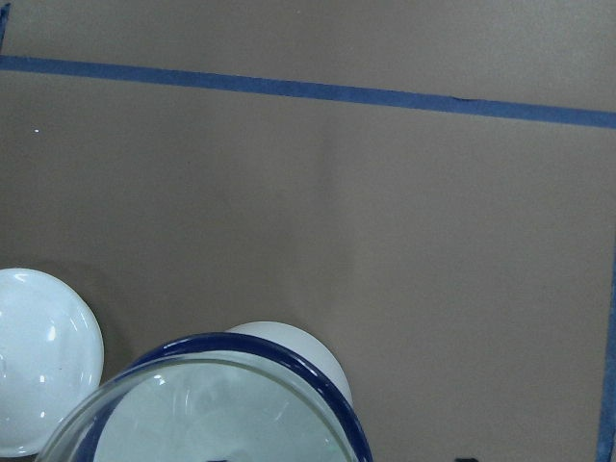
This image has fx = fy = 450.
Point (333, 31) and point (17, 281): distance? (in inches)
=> About 9.6 inches.
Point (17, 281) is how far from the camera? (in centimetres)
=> Roughly 26.7 centimetres from the viewpoint.
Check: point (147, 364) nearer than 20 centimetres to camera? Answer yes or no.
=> Yes
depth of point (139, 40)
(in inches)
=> That's 11.3 inches.
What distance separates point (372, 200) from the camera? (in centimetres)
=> Around 26.7 centimetres.
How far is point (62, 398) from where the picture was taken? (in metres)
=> Estimated at 0.270 metres.
